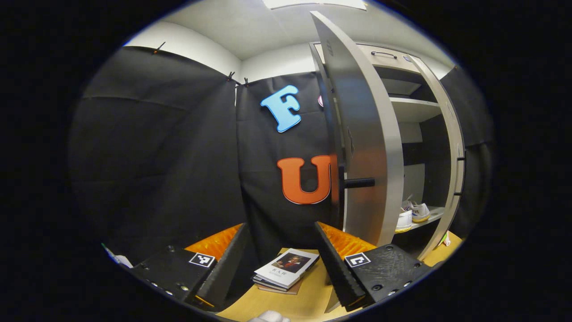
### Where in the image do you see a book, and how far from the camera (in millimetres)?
x=286, y=268, 461 millimetres

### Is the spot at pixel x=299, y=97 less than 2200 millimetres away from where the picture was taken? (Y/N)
Y

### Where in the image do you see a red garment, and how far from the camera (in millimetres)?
I don't see any red garment in this image.

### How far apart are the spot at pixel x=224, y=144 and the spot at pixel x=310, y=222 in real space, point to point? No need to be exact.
819 millimetres

